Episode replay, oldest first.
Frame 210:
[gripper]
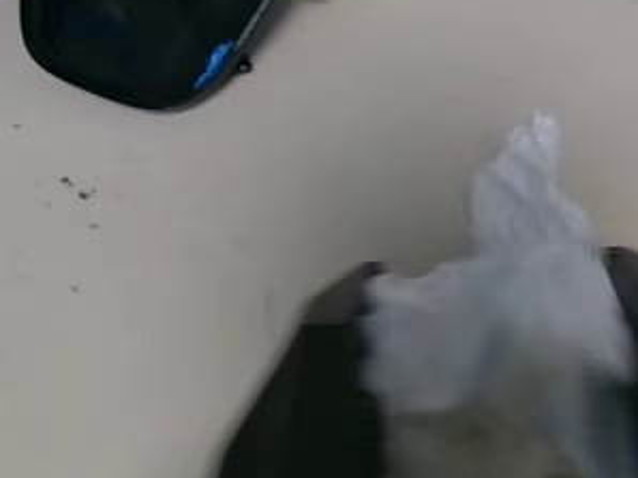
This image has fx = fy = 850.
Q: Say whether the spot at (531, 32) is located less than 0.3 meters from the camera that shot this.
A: Yes
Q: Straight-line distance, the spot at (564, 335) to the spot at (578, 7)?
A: Approximately 0.10 meters
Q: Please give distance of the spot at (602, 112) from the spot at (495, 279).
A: Approximately 0.06 meters
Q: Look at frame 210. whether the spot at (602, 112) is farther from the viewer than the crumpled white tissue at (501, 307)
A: Yes
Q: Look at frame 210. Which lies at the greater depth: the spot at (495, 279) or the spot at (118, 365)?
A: The spot at (118, 365)
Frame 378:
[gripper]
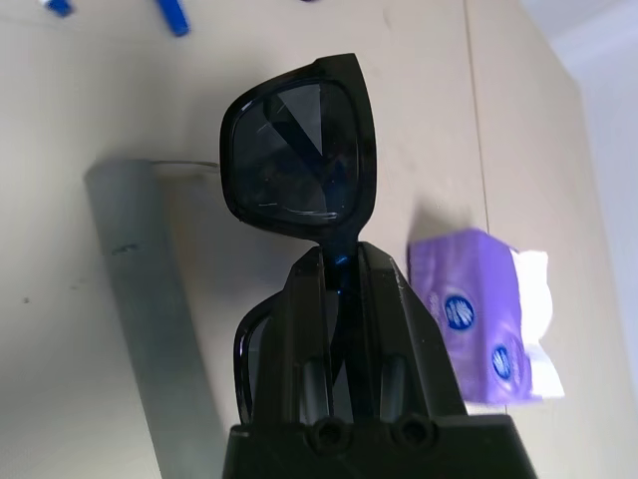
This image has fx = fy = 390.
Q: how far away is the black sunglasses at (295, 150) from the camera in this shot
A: Approximately 0.13 meters
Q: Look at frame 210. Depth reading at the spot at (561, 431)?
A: Approximately 0.10 meters
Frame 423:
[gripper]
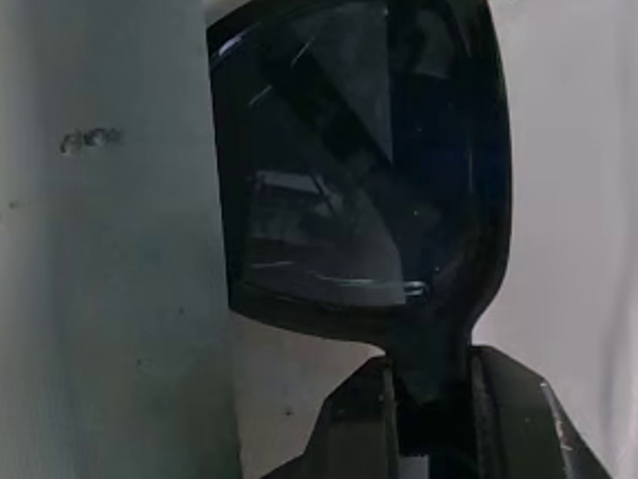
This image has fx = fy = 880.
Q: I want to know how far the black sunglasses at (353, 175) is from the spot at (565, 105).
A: Approximately 0.07 meters
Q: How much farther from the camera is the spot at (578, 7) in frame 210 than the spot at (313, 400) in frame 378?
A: 0.09 meters
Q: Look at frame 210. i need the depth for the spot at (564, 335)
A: Approximately 0.10 meters
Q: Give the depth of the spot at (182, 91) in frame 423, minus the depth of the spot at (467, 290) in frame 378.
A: -0.13 meters
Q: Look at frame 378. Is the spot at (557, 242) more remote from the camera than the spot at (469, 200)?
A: Yes
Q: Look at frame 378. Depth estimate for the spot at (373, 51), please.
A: Approximately 0.34 meters
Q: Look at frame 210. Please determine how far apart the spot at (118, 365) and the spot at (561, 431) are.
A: Approximately 0.08 meters
